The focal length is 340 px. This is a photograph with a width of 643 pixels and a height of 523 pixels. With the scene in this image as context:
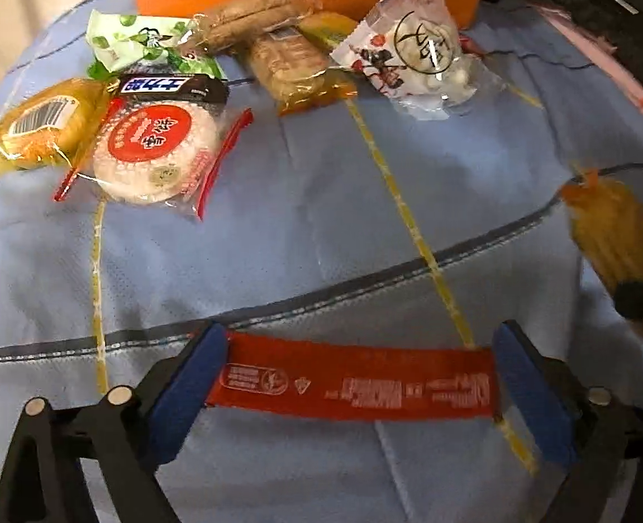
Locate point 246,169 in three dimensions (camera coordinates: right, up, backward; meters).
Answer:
(-0.039, 0.046, -0.169)

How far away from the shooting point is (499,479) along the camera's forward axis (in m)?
0.11

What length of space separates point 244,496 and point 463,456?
3.37 inches

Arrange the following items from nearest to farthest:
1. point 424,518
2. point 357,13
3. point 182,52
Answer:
point 424,518, point 182,52, point 357,13

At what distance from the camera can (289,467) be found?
0.11 m

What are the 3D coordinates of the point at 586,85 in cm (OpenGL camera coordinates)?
(29.3, 19.3, -26.3)

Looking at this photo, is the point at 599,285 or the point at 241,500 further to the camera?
the point at 599,285

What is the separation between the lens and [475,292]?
5.69 inches

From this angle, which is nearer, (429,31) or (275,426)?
(275,426)

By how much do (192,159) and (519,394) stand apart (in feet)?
0.53

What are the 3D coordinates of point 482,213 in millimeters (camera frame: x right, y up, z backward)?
(84, 24, -165)

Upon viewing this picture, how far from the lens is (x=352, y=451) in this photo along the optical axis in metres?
0.12

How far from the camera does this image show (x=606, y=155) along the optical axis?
204 millimetres

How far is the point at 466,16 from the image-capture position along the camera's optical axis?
0.27m

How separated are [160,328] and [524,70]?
351mm

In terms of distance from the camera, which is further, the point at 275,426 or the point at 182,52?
the point at 182,52

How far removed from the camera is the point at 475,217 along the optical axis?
6.45 inches

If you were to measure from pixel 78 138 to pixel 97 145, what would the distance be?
1.6 cm

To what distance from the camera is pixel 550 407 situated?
0.07 m

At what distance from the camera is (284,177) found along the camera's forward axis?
168 mm

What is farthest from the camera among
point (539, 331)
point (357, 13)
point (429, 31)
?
point (357, 13)

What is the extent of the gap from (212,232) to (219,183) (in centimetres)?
2.8

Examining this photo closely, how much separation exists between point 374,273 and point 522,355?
7.5 centimetres
